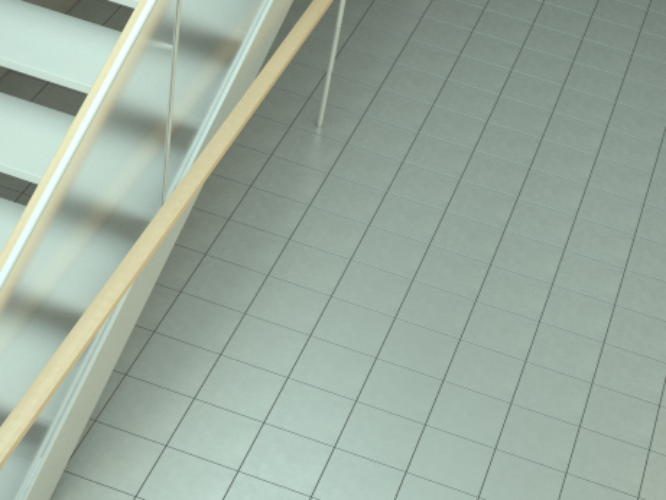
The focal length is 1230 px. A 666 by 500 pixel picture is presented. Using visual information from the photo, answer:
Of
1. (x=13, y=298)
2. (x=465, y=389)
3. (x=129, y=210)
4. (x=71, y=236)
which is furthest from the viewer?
(x=465, y=389)

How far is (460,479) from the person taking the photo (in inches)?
206

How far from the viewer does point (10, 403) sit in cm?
410

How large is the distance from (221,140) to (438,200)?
1856 millimetres

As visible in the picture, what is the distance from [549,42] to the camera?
8.51 metres

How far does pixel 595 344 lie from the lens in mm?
6153

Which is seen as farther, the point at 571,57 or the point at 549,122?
the point at 571,57

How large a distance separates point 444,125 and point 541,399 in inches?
87.7

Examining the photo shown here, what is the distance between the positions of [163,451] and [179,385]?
418mm

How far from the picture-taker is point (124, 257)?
183 inches

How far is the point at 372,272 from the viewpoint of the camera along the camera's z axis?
20.7 feet

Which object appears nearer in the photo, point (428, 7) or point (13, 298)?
point (13, 298)

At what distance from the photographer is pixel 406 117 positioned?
296 inches

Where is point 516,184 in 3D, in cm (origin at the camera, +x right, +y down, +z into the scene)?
(98, -31, 716)

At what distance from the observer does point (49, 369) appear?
13.4 ft

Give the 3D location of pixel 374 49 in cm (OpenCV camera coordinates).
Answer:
(23, -111, 807)

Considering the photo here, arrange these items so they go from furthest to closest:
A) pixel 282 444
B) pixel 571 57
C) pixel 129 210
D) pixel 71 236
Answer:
pixel 571 57, pixel 282 444, pixel 129 210, pixel 71 236

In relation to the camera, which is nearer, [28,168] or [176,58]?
[176,58]

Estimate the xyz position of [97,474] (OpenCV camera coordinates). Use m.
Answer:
(-0.95, 0.86, 4.91)

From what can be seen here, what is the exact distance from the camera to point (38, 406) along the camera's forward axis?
3947mm

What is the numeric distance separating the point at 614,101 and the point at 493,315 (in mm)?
2344

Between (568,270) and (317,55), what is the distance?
2187 mm

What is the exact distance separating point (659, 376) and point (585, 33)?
323 cm
